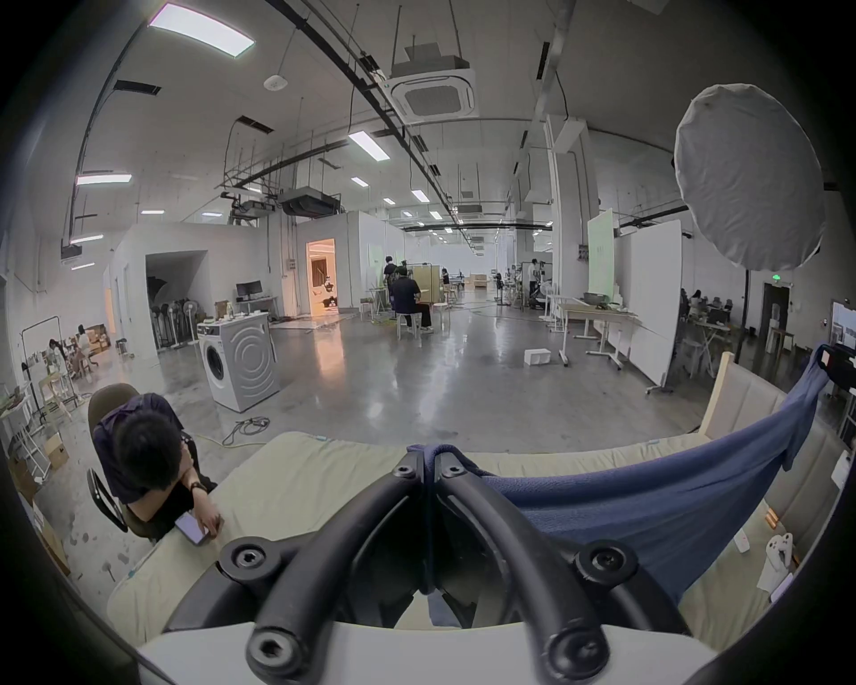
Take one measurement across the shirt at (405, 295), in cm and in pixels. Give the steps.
True size ~ 61.5 cm
Endpoints: (405, 276), (405, 313)
Apparent size = 313 - 276 = 37 px
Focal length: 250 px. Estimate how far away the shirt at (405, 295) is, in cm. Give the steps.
Depth = focal length * true size / apparent size = 250 * 61.5 / 37 = 415.5 cm
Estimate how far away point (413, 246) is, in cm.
703.6
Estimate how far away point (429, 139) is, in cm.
516.4
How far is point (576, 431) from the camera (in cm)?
161.5
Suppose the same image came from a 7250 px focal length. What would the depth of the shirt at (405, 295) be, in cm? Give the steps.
Depth = focal length * true size / apparent size = 7250 * 61.5 / 37 = 12050.7 cm
